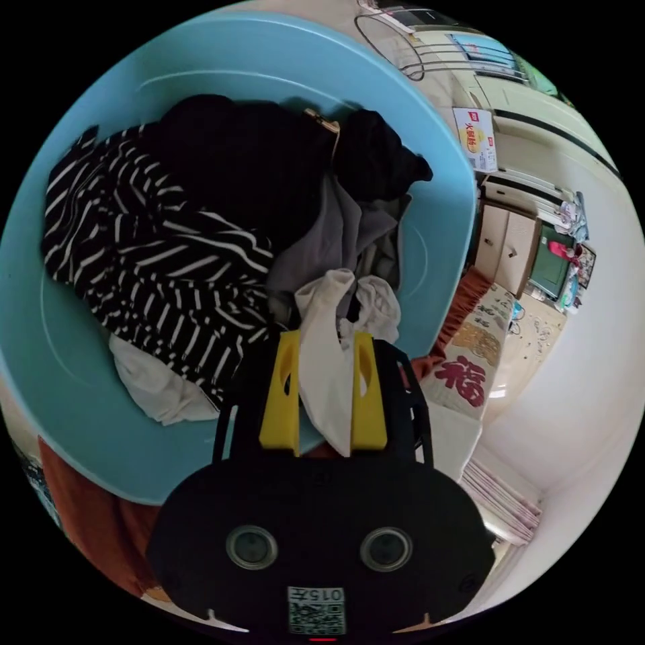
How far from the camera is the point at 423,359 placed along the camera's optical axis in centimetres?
34.6

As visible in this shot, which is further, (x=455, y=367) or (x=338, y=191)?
(x=455, y=367)

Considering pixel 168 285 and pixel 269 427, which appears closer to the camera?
pixel 269 427

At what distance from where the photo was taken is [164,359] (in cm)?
15.5

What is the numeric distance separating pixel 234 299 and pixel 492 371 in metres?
0.566

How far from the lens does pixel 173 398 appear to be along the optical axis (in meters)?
0.180

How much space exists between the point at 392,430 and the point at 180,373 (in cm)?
21.5

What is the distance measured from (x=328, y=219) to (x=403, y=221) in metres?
0.186

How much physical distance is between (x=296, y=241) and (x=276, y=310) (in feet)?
0.268

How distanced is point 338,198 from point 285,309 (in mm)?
136

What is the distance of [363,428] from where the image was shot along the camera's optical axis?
65 mm

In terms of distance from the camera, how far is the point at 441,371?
361 millimetres

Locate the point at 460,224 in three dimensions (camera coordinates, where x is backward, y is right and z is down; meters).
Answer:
(-0.217, 0.206, -0.158)

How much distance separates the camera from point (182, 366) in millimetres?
168

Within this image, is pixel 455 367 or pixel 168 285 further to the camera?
pixel 455 367

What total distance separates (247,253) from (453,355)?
1.551ft

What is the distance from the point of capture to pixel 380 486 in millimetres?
42

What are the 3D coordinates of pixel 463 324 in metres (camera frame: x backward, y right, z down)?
(-0.497, 0.431, -0.010)

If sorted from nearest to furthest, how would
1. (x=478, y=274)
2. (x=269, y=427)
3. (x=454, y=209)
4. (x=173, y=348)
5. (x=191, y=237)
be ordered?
(x=269, y=427), (x=191, y=237), (x=173, y=348), (x=454, y=209), (x=478, y=274)

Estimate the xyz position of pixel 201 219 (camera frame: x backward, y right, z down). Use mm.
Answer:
(-126, -107, -94)

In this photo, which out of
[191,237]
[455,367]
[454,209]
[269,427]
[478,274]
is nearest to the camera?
[269,427]

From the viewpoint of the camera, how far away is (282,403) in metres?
0.074

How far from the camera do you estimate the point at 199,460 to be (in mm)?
172
